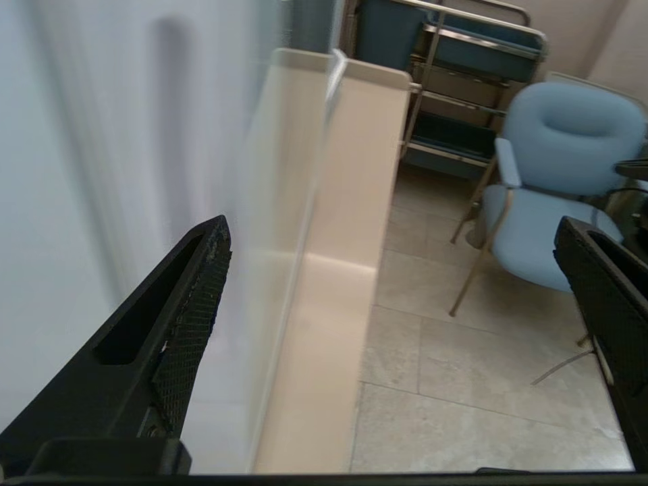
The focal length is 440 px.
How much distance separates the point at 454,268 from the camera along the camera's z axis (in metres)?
1.927

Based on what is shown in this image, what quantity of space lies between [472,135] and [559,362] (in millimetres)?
1173

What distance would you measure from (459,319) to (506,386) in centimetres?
30.7

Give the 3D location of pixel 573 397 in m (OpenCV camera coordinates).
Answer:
(0.920, 0.568, 1.534)

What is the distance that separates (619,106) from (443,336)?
1057 mm

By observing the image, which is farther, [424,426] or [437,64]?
[437,64]

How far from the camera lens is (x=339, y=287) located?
469mm

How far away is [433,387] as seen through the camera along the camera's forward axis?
1.472 meters

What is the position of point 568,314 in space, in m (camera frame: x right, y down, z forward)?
(1.072, 0.314, 1.830)

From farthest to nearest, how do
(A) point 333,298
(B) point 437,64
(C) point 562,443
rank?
(B) point 437,64 > (C) point 562,443 > (A) point 333,298

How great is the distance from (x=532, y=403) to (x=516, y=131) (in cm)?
97.8

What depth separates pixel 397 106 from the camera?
0.840 metres

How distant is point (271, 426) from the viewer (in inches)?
13.63

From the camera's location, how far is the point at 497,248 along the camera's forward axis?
4.586 ft

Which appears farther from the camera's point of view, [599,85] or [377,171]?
[599,85]

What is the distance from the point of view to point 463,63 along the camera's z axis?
1.757 meters

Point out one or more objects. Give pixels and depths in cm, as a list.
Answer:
- metal rack [458,81]: 201.2 cm

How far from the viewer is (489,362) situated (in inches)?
62.17
